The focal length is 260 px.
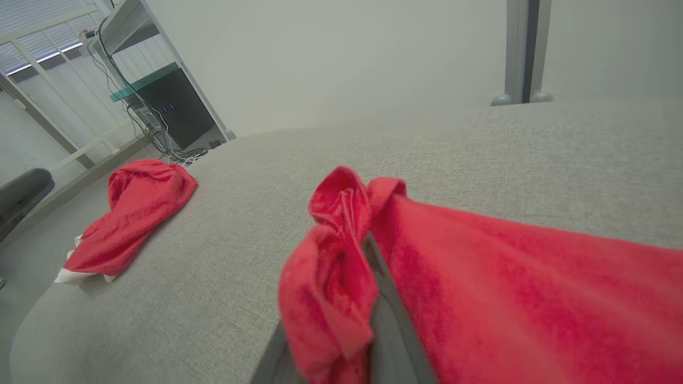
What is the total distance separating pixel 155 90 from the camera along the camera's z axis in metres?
1.72

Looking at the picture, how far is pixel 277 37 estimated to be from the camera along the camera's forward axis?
2.244 ft

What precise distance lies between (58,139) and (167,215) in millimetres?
2874

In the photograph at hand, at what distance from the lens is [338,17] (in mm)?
586

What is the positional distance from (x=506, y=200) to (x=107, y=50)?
1.98m

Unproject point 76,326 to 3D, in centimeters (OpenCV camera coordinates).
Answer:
(-26.5, 11.3, 25.4)

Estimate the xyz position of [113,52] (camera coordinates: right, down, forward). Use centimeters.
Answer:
(-127.3, -91.3, 142.6)

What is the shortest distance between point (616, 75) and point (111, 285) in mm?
816

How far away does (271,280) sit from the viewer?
0.19 metres

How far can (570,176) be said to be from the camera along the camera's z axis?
6.71 inches

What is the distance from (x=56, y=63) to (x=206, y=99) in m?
2.21

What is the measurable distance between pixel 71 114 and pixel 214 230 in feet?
9.77

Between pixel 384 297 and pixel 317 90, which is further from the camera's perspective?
pixel 317 90

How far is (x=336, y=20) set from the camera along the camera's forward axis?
590 millimetres

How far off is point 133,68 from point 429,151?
2953 millimetres

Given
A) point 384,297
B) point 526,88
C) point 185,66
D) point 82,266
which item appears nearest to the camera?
point 384,297

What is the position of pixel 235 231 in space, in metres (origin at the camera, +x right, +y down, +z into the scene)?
(-0.102, 0.017, 0.255)

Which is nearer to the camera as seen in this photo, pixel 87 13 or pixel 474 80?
pixel 474 80

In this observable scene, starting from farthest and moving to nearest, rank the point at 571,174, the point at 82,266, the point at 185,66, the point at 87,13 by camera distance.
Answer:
the point at 87,13 → the point at 185,66 → the point at 82,266 → the point at 571,174

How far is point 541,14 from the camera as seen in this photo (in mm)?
430

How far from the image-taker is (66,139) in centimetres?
214.9

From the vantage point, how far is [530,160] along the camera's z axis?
0.638 feet

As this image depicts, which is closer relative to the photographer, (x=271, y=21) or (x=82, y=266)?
(x=82, y=266)
